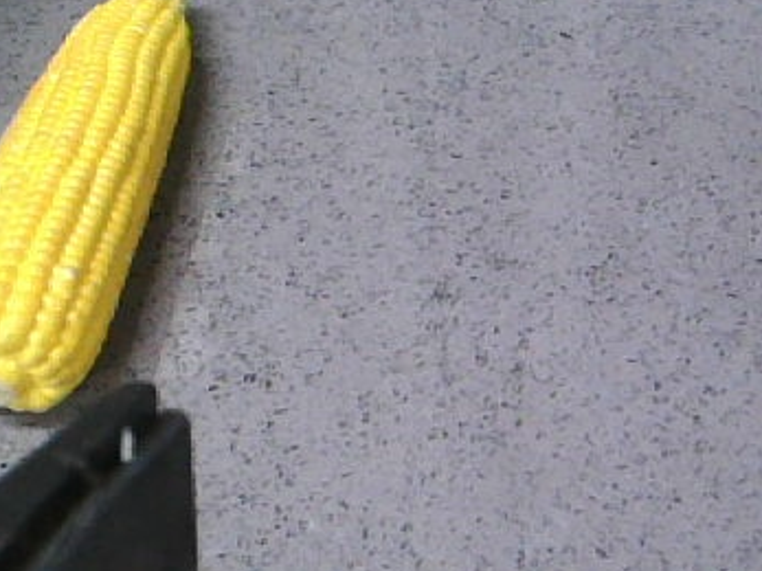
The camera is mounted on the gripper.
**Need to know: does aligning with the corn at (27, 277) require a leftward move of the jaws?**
yes

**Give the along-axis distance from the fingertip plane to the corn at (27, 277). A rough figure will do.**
approximately 17 centimetres

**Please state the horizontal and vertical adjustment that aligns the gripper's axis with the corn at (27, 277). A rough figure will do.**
left: 13 centimetres, then down: 6 centimetres

